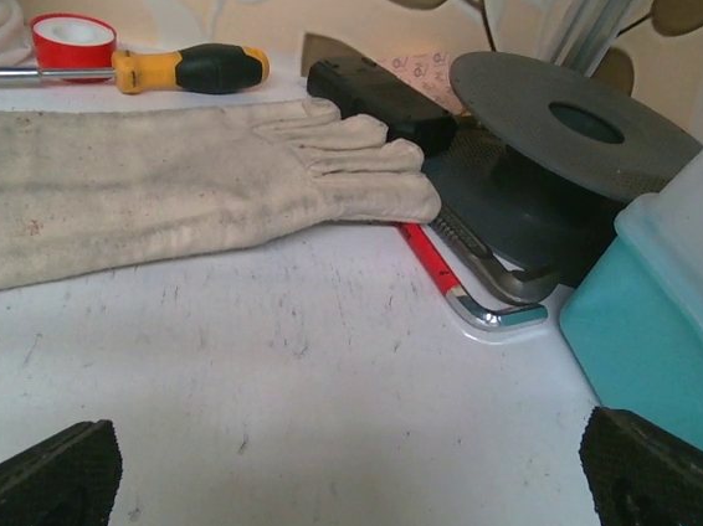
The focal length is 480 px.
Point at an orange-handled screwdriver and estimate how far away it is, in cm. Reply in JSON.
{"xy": [205, 67], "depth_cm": 32.9}
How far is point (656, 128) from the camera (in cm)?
34.3
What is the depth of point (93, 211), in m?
0.22
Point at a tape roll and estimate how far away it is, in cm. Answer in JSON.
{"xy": [70, 40], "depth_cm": 30.4}
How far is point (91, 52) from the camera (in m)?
0.30
